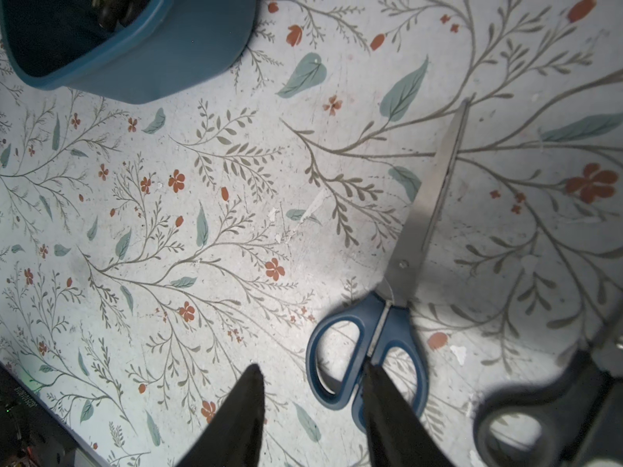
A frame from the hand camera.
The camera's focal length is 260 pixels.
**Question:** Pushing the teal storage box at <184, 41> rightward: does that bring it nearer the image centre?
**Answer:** yes

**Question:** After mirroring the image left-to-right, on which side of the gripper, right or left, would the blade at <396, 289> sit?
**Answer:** left

